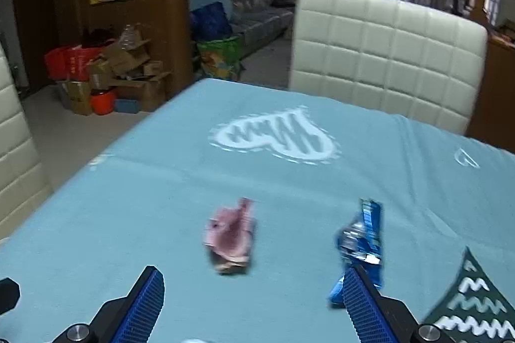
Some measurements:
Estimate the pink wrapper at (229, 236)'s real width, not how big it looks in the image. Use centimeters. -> roughly 3.8 centimeters
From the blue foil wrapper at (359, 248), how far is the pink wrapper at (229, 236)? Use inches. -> ~4.1 inches
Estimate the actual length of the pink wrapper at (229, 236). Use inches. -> It's about 2.1 inches long.
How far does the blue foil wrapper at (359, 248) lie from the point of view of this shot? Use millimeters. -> About 229 millimeters from the camera.
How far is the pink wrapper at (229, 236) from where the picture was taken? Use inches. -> Around 9.7 inches.
